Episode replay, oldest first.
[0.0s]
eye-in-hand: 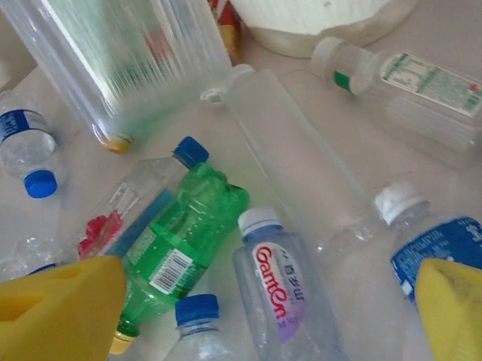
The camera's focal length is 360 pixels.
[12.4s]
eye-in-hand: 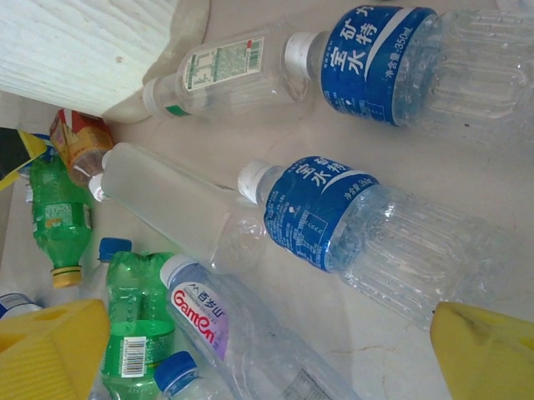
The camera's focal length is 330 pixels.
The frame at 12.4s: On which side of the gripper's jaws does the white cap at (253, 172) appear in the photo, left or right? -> left
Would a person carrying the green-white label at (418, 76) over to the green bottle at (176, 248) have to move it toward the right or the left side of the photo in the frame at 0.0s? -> left
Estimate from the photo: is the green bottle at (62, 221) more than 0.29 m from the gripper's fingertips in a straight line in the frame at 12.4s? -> yep
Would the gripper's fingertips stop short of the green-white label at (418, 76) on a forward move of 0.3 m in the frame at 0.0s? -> nope
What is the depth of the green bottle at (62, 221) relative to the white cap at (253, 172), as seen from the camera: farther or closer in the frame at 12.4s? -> farther
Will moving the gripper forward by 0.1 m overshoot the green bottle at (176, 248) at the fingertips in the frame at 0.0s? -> nope
